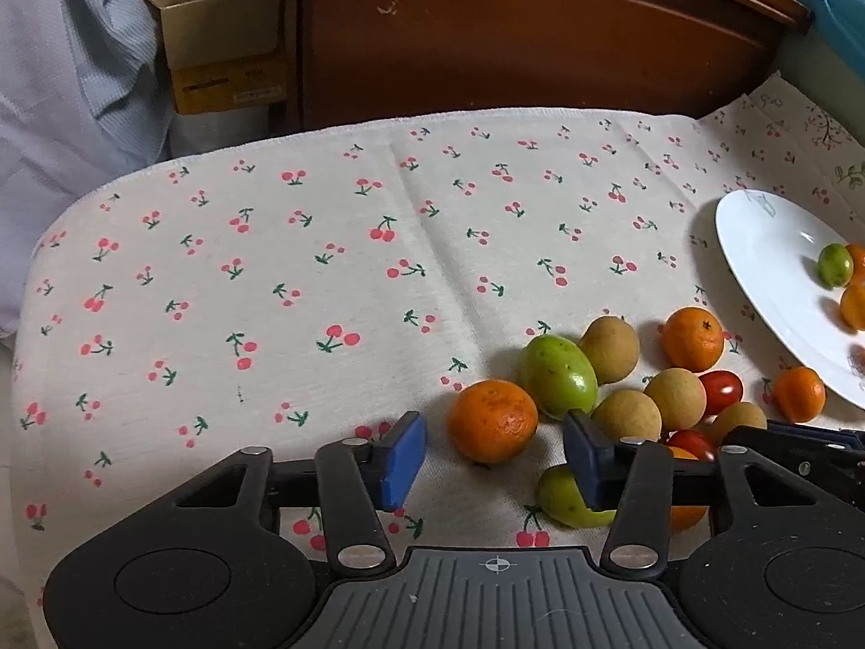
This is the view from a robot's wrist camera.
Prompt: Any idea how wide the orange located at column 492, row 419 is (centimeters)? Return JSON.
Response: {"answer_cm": 3.0}

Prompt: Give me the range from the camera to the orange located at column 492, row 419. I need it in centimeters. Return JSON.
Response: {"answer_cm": 15.5}

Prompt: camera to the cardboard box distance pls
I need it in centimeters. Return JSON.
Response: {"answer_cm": 34.0}

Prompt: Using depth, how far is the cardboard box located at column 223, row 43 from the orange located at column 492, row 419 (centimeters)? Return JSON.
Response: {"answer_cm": 43.9}

